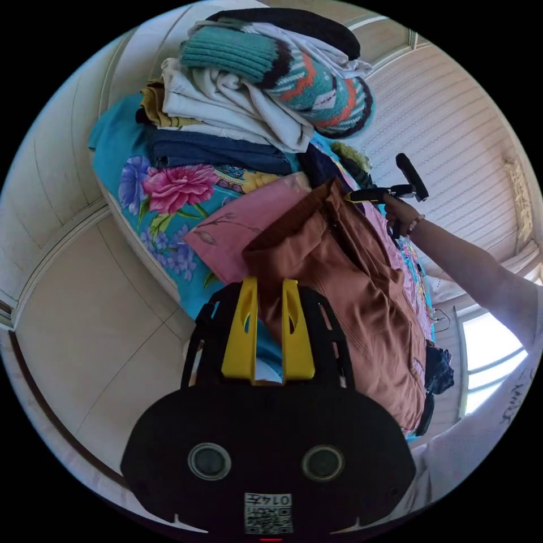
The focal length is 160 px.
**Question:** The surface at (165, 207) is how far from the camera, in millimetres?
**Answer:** 182 mm

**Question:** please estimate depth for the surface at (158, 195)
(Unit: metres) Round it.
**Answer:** 0.18 m

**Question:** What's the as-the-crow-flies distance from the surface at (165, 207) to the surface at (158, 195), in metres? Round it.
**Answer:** 0.03 m

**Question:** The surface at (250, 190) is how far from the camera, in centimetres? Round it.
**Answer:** 24 cm

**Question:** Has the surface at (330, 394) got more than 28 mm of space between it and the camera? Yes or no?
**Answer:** yes

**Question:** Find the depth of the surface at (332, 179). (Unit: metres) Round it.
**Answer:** 0.37 m

